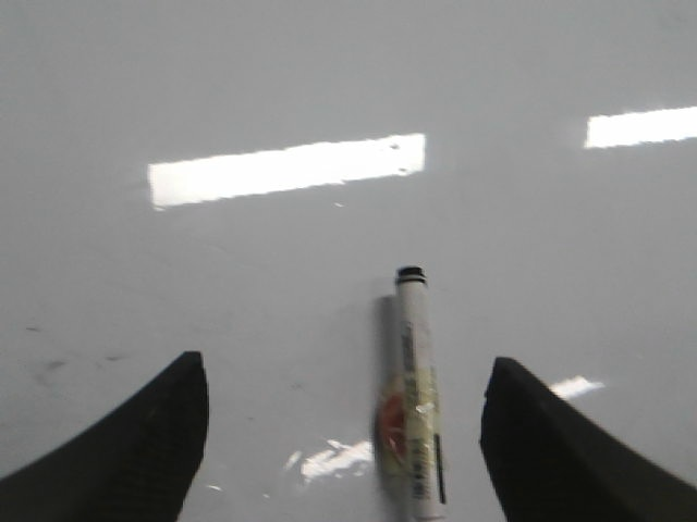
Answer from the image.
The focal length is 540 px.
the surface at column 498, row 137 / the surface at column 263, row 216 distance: 160 mm
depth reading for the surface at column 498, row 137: 334 mm
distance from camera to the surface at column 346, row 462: 240 mm
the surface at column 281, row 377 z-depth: 243 mm
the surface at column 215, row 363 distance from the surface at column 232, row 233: 62 mm
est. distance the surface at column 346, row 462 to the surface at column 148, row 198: 151 mm
